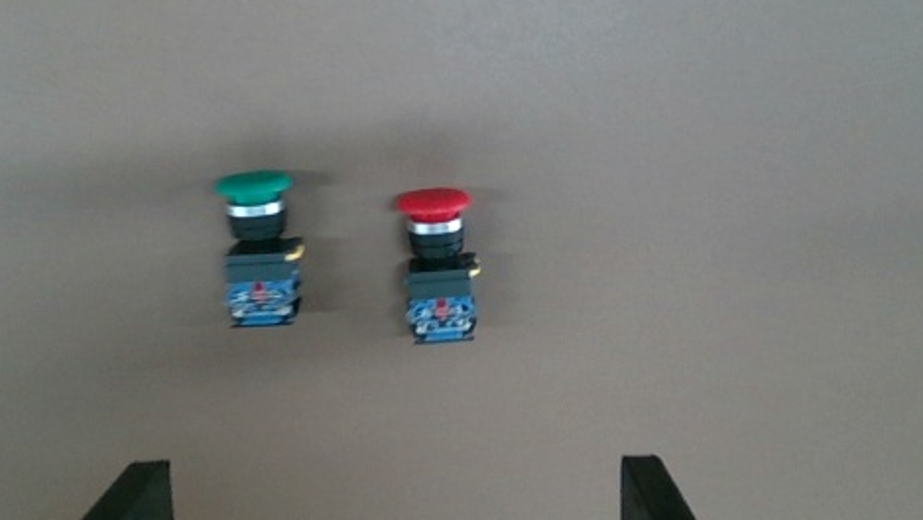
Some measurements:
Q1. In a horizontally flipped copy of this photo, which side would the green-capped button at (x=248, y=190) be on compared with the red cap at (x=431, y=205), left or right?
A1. right

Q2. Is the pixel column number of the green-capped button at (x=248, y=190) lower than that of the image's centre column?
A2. yes

